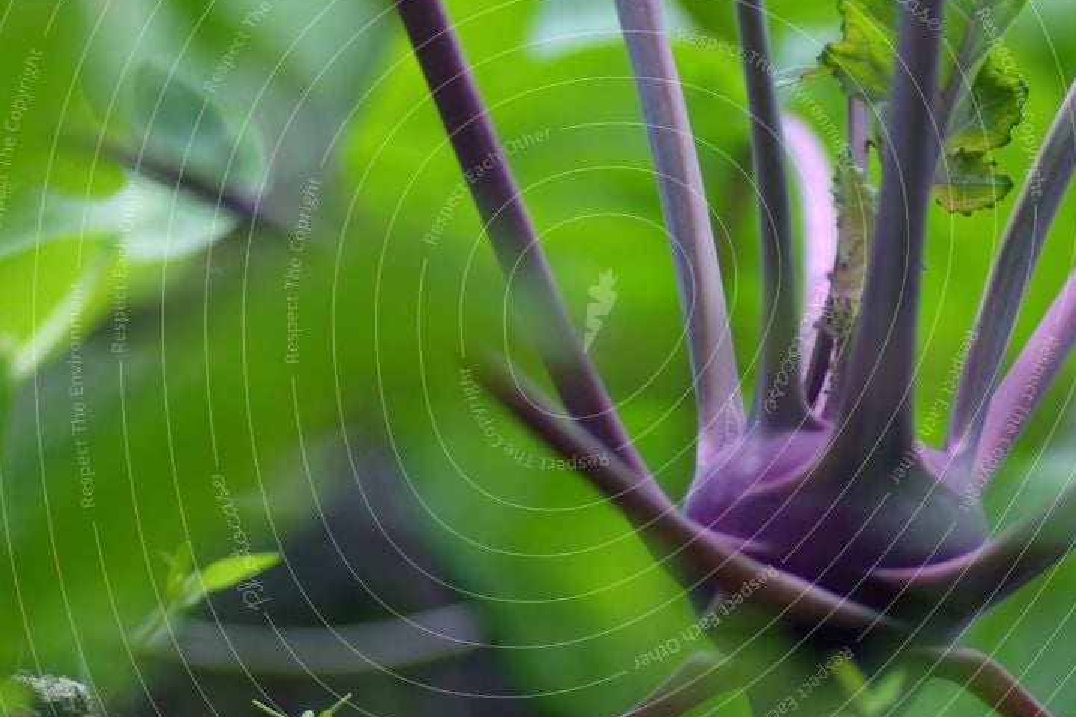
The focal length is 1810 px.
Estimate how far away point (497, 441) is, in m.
0.365
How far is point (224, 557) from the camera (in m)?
0.367
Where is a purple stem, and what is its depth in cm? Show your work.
Position in the image: (683, 533)
Edge pixels: (482, 377), (896, 629)
Size in the image = √((896 - 482)² + (629 - 377)²) = 485 px
Real size ≈ 9.1 cm
Distance = focal length × real size / size in the image = 1810 × 9.1 / 485 = 34.0 cm
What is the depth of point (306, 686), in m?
0.368
